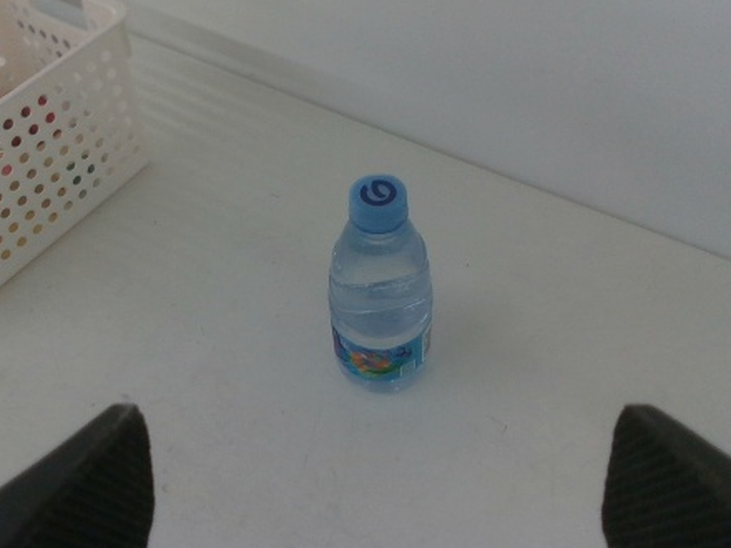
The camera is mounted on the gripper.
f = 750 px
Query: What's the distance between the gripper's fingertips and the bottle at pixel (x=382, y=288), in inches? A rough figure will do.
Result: 12 inches.
